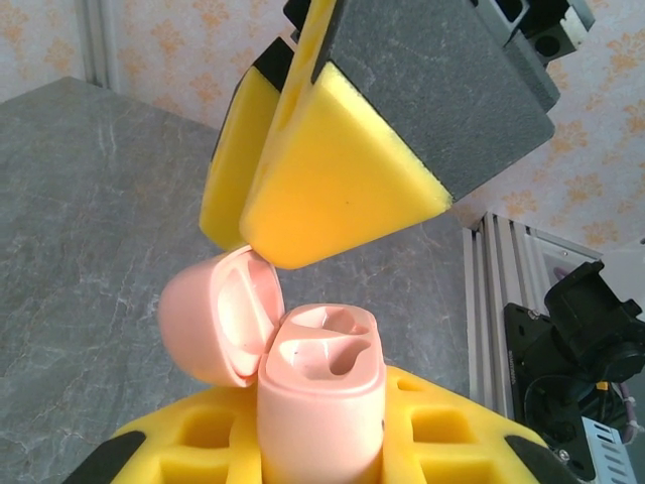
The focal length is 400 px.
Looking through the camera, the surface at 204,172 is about 56 cm away.
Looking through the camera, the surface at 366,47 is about 7 cm away.
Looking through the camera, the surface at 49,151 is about 51 cm away.
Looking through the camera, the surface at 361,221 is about 8 cm away.
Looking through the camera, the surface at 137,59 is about 69 cm away.
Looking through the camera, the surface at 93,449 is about 29 cm away.
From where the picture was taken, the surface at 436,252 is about 56 cm away.
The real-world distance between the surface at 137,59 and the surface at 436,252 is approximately 60 cm.
